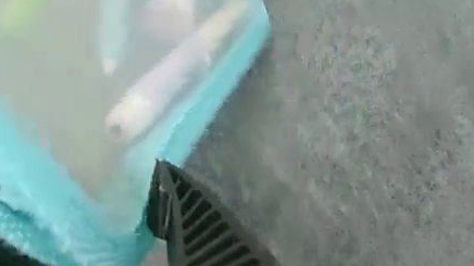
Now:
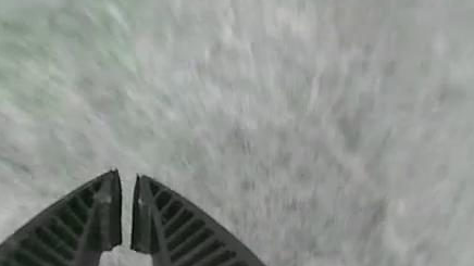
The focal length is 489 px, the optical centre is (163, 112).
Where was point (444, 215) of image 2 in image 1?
out of view
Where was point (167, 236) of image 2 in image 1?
on the gripper
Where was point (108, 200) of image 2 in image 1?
on the gripper
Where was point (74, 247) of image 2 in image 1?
on the gripper
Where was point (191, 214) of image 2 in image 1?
on the gripper
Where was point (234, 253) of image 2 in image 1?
on the gripper
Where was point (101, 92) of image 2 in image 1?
out of view
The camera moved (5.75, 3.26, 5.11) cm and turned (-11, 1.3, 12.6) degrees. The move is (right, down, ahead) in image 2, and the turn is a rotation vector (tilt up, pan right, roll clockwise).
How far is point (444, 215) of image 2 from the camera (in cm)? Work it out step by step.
In image 1: out of view, so can't triangulate
Depth ≈ 21.1 cm
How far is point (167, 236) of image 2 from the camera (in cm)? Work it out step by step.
In image 1: it moves with the camera, so can't triangulate
Depth ≈ 10.8 cm
